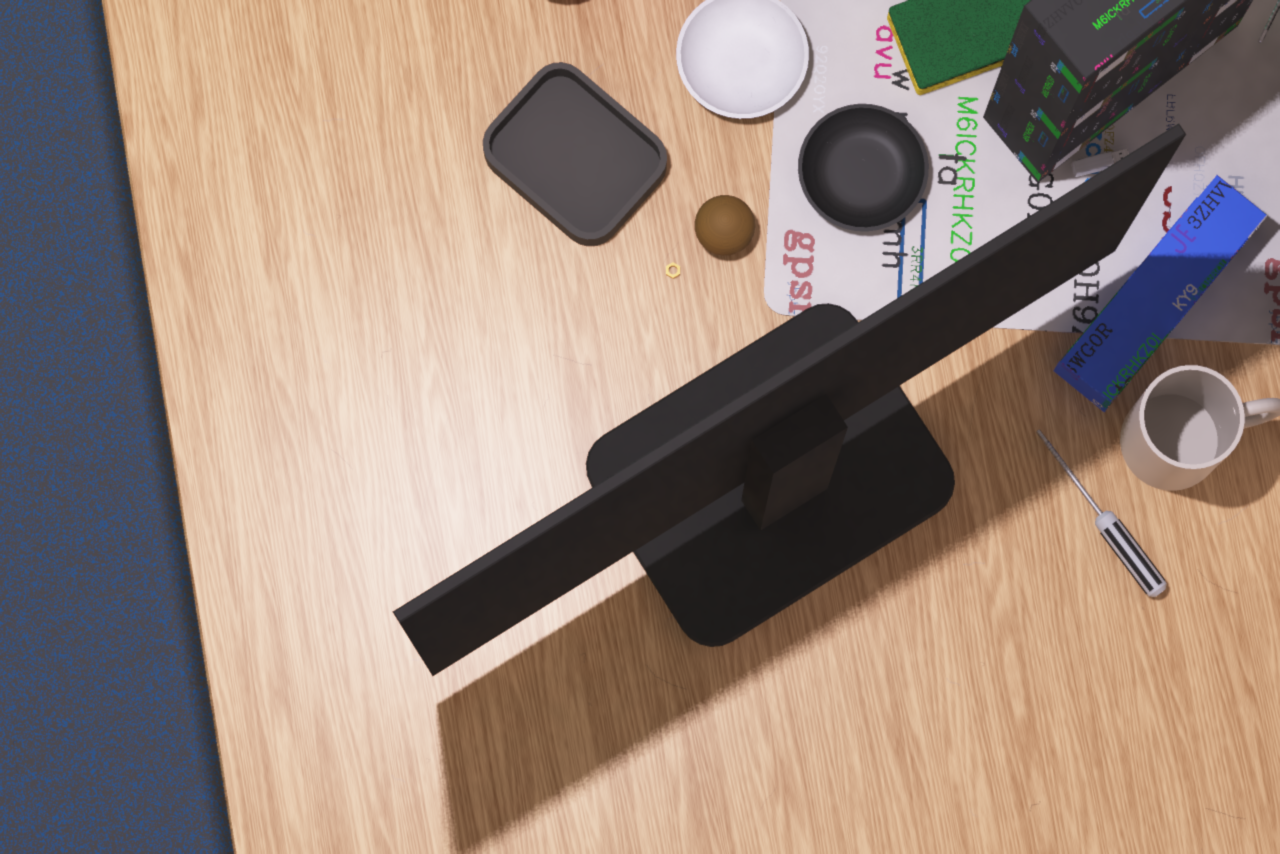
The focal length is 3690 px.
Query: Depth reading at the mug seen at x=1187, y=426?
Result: The range from the camera to the mug seen at x=1187, y=426 is 2.58 m.
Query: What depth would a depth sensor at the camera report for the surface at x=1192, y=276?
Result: As far as I can tell, the surface at x=1192, y=276 is 2.56 m from the camera.
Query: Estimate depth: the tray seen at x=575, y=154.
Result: Looking through the camera, the tray seen at x=575, y=154 is about 2.62 m away.
